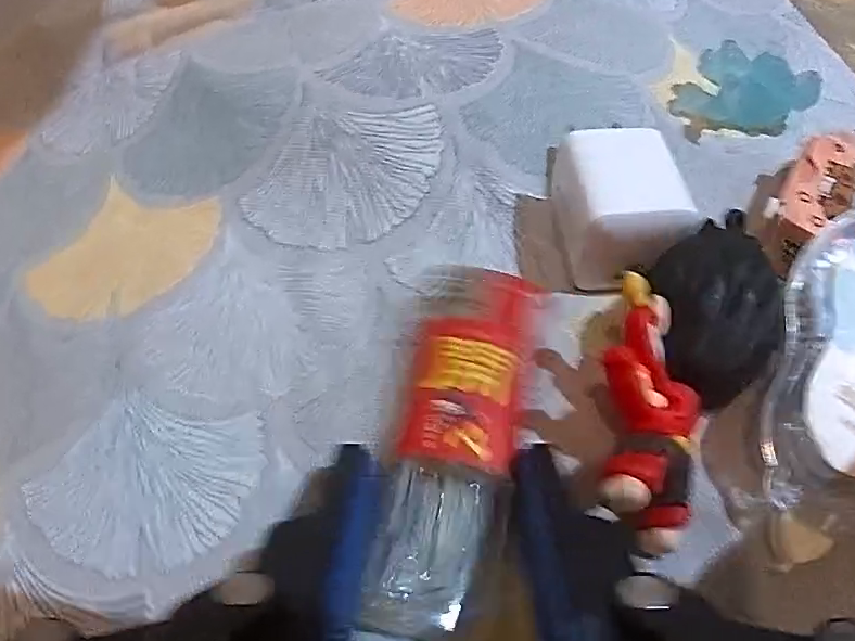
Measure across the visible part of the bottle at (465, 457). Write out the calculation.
Physical size ≈ 2.0 cm
Endpoints: (397, 443), (508, 467)
Size in pixels = √((508 − 397)² + (467 − 443)²) = 114 px
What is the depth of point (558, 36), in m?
0.20
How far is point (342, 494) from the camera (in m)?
0.10
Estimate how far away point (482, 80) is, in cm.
17.9
